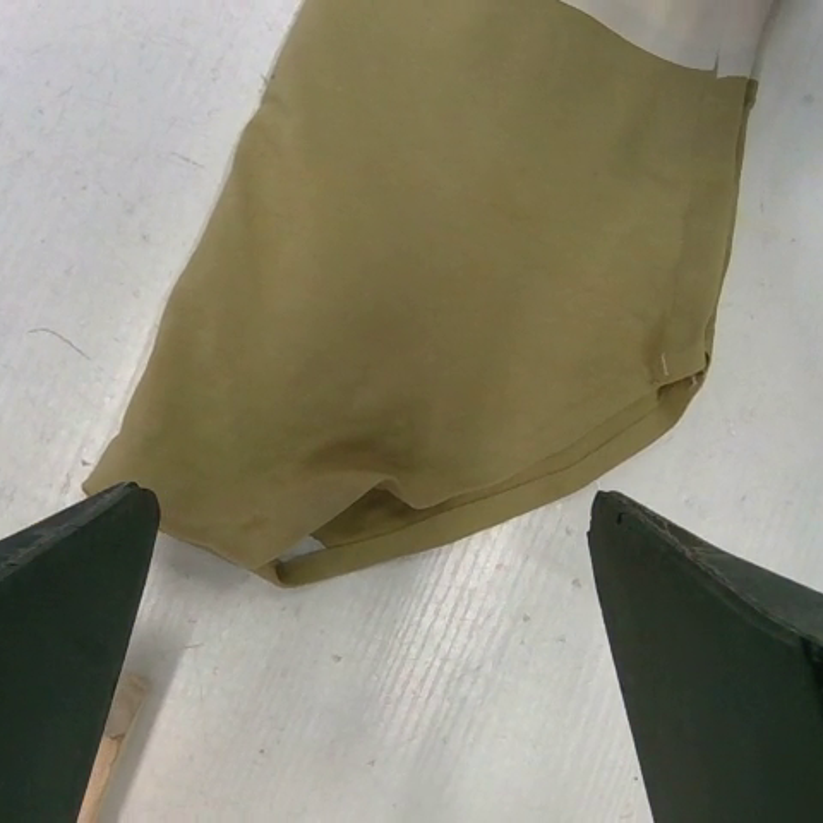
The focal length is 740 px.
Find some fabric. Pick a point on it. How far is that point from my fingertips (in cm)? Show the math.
Where the fingertips would meet: pixel (368, 505), depth ≈ 14.9 cm
Fabric: pixel (436, 333), depth ≈ 23.9 cm
Forward = object depth - fingertip depth = 23.9 - 14.9 = 9.0 cm
Right of the fingertips ≈ 1.9 cm
Down from the fingertips ≈ -4.5 cm
Distance = √(forward² + right² + down²) = √(9.0² + 1.9² + (-4.5)²) = 10.2 cm
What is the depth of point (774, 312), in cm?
26.4
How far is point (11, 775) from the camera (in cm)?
9.6
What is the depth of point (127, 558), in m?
0.135
